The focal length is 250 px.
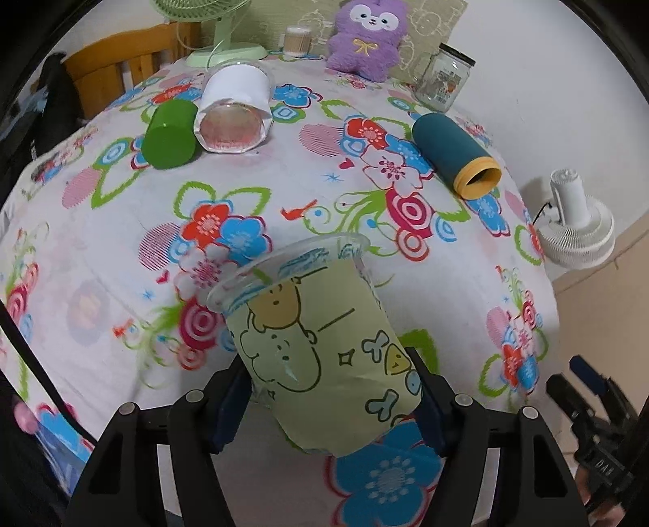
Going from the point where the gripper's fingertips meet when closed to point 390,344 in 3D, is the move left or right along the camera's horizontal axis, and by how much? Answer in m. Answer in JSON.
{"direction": "right", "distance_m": 0.022}

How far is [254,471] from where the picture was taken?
0.337 ft

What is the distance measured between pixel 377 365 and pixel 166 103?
0.829 feet

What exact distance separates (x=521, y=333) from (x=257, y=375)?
0.23 meters

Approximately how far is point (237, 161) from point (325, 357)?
0.619 feet

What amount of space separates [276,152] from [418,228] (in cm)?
14.5

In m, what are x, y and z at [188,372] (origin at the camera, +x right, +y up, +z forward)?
(-0.078, -0.050, 0.118)

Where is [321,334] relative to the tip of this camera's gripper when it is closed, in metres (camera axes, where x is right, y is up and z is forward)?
(-0.001, 0.018, -0.051)

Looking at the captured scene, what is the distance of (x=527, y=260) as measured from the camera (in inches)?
9.11

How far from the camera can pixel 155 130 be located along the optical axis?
5.24 inches

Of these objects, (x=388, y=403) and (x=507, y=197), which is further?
(x=507, y=197)

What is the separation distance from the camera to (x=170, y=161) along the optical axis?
0.17 metres

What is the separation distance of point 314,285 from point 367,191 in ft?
0.49

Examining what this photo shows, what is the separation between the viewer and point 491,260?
0.21m

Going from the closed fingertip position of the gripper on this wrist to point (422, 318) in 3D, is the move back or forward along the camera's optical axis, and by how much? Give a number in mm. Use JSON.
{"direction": "forward", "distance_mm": 34}

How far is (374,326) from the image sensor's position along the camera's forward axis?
8.5cm

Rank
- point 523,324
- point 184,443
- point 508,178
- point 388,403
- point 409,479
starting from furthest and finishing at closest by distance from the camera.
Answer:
point 508,178 > point 523,324 > point 409,479 > point 388,403 > point 184,443

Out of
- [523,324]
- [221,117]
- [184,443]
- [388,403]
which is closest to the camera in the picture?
[184,443]

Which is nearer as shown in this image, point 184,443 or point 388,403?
point 184,443

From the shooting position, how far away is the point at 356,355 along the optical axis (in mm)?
79

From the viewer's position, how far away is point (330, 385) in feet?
0.25

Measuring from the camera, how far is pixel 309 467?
0.362 ft

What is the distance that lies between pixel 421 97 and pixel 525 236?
12.51 inches

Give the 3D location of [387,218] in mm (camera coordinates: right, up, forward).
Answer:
(50, 53, 196)

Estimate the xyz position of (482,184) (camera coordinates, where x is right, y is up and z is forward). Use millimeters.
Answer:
(187, 118, 241)

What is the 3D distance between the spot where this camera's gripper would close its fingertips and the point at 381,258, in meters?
0.08

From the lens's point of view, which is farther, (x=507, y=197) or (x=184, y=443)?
(x=507, y=197)
